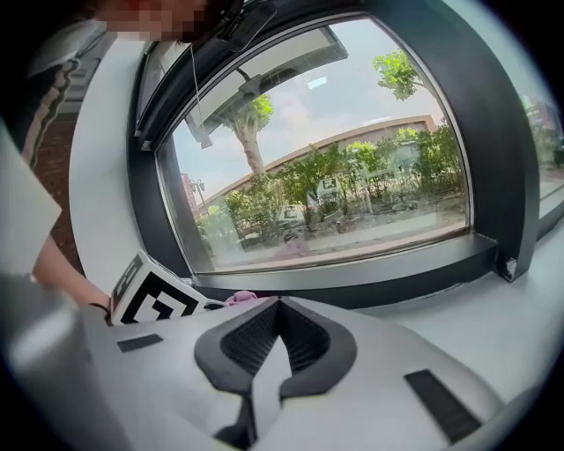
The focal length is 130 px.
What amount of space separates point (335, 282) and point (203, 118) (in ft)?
1.872

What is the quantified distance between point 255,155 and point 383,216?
305mm

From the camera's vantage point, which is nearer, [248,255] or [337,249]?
[337,249]

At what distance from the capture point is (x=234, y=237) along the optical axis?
36.9cm

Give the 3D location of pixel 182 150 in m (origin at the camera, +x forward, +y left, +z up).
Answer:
(0.375, 0.363, 0.291)

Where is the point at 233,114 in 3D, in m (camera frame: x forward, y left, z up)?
(0.282, 0.132, 0.315)

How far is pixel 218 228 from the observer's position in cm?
38.9

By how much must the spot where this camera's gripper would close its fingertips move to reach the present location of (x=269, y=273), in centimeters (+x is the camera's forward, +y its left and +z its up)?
(20.6, 2.6, -5.2)

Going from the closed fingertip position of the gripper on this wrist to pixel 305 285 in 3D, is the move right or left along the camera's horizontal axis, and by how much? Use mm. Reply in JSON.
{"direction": "right", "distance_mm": 46}

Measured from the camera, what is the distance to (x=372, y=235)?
0.229 m

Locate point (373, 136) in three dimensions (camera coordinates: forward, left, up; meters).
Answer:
(0.187, -0.165, 0.171)

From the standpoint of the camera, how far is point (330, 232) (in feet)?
0.861

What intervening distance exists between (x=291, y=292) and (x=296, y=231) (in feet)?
0.422

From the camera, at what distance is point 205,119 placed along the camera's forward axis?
31.3cm

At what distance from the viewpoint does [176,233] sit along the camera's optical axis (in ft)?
1.494

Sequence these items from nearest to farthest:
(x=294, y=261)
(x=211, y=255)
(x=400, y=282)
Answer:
1. (x=400, y=282)
2. (x=294, y=261)
3. (x=211, y=255)

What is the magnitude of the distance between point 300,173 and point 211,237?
344 millimetres

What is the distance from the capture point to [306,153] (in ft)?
0.806

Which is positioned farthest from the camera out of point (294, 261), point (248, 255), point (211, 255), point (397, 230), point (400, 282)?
point (211, 255)

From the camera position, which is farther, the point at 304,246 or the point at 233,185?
the point at 233,185

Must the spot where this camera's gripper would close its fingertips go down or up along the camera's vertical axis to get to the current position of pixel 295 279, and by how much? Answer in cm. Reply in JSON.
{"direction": "down", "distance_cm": 4.5}

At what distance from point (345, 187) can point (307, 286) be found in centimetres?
19.4

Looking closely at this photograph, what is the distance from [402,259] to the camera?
0.586 ft

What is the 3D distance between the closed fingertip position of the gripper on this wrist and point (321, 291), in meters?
0.125

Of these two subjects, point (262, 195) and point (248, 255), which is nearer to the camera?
point (262, 195)

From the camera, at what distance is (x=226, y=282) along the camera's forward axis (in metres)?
0.333

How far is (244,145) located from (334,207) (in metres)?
0.261
